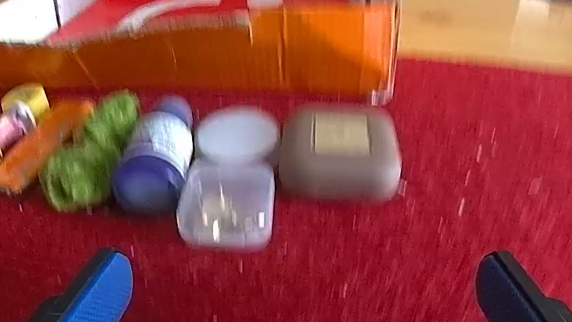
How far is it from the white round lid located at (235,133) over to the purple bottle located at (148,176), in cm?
5
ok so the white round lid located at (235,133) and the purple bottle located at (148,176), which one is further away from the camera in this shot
white round lid
